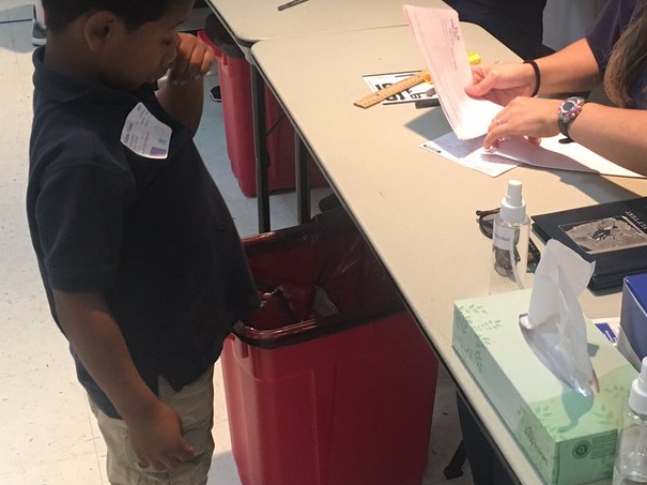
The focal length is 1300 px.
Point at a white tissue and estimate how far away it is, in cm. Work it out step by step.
Position in the image: (561, 317)
Edges: (552, 239), (571, 388)
Size in pixels = sqrt((571 - 552)^2 + (388 - 239)^2) = 150 px
Actual size ≈ 12.4 cm
Distance = focal length * actual size / size in pixels = 1300 * 12.4 / 150 = 107.5 cm
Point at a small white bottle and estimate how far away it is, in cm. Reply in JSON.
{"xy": [641, 444], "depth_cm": 102.9}
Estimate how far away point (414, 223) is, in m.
1.407
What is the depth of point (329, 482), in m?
1.736
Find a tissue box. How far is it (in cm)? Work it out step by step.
Position in the image: (541, 393)
Edges: (461, 301), (613, 468)
Size in pixels = sqrt((613 - 461)^2 + (468 - 301)^2) = 226 px
Actual size ≈ 18.6 cm
Distance = focal length * actual size / size in pixels = 1300 * 18.6 / 226 = 107.0 cm
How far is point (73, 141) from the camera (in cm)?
118.3
